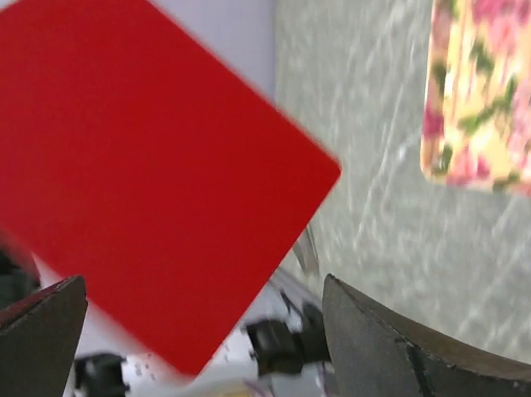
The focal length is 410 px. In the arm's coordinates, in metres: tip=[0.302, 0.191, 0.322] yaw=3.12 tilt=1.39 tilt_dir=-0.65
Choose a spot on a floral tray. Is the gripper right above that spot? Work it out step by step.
Floral tray: pixel (483, 139)
Where the gripper would land: right of the image
Gap right in the image ≈ -0.185 m
Gap up in the image ≈ 0.043 m
Image right, in the arm's axes = (cos(yaw), sin(yaw)) = (cos(3.12), sin(3.12)) = (-1.000, 0.022)
Image up, in the arm's axes = (-sin(yaw), cos(yaw)) = (-0.022, -1.000)
Move = gap right × image right + gap up × image up = -0.185 × (-1.000, 0.022) + 0.043 × (-0.022, -1.000) = (0.184, -0.047) m
Target = tip + move = (0.302, 0.191) + (0.184, -0.047) = (0.486, 0.144) m
Length of the move = √(0.184² + (-0.047)²) = 0.190 m
Lined up (within 0.02 m)? 0.190 ≥ 0.02, so no
